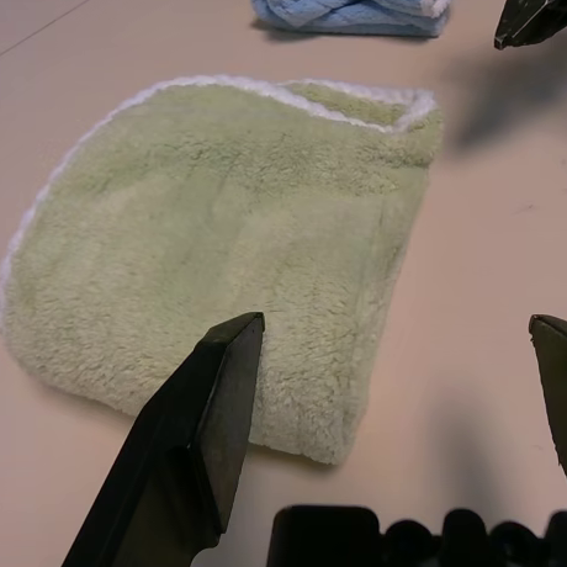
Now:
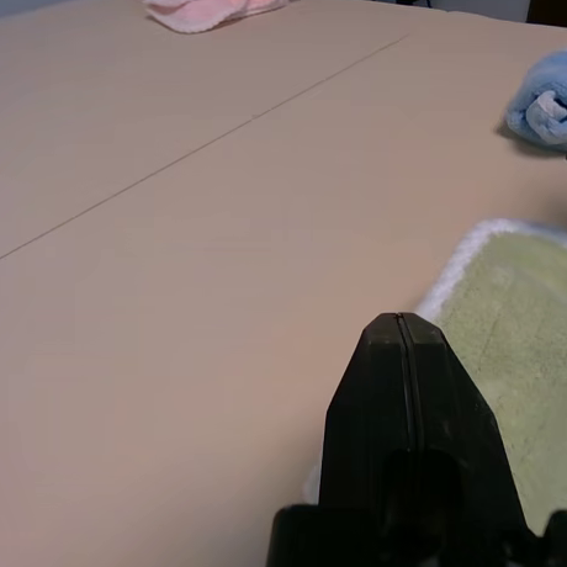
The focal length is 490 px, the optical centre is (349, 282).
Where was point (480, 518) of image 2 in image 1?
on the gripper
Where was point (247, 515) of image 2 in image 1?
out of view
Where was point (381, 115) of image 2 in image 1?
[138, 30]
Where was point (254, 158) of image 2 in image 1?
out of view
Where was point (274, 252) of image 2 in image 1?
[19, 172]
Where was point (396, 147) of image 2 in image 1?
[152, 57]
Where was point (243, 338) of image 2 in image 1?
out of view
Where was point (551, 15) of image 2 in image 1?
out of view
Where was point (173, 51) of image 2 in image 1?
out of view
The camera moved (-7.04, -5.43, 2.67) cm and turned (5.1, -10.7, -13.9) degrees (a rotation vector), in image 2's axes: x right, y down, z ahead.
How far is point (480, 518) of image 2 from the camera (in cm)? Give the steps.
Match in image 1: it moves with the camera, so can't triangulate
Estimated depth ≈ 6.7 cm
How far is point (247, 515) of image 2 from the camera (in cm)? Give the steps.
Match in image 1: out of view, so can't triangulate
Estimated depth ≈ 17.1 cm
